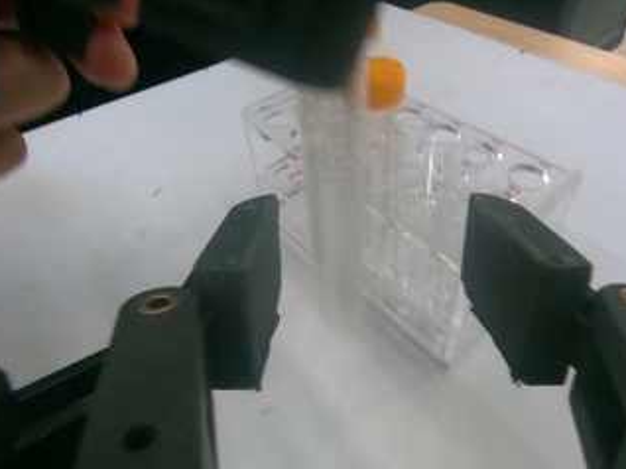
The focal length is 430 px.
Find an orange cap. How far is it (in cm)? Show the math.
Pixel: (386, 71)
Edge pixels: (386, 58), (386, 107)
Size in the image = 107 - 58 = 49 px
Actual size ≈ 1.8 cm
Depth = focal length · actual size / size in the image = 430 · 1.8 / 49 = 15.8 cm
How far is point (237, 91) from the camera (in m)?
0.397
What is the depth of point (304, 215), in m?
0.276
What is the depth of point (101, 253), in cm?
26.6
